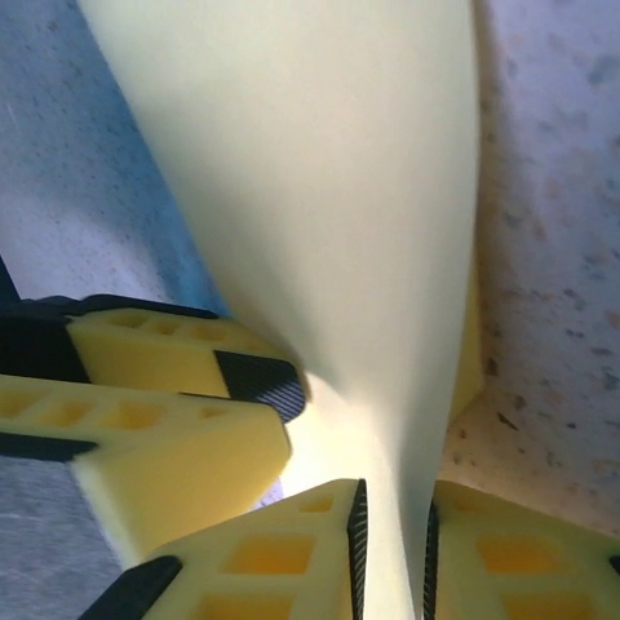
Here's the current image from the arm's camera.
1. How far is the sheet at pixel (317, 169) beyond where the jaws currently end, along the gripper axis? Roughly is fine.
About 3cm
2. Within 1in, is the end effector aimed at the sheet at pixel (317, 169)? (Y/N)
N
